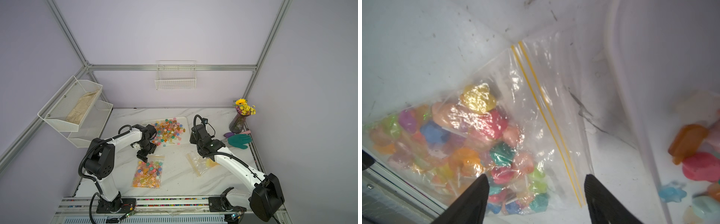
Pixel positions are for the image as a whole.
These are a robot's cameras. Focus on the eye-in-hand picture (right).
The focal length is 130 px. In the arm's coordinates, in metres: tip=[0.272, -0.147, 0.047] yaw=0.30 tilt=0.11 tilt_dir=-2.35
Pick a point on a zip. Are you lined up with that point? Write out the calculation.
Zip: pixel (546, 119)
Spot straight below the gripper: (541, 151)
Offset right in the image ≈ 0.003 m
Offset up in the image ≈ 0.034 m
Image right, in the arm's axes = (cos(yaw), sin(yaw)) = (cos(0.30), sin(0.30)) = (0.955, 0.296)
Image up, in the arm's axes = (-sin(yaw), cos(yaw)) = (-0.296, 0.955)
Move = offset right × image right + offset up × image up = 0.003 × (0.955, 0.296) + 0.034 × (-0.296, 0.955) = (-0.007, 0.033) m
New position = tip + move = (0.272, -0.147) + (-0.007, 0.033) = (0.265, -0.114) m
Length of the move = √((-0.007)² + 0.033²) = 0.034 m
Lined up (within 0.02 m)? 0.034 ≥ 0.02, so no
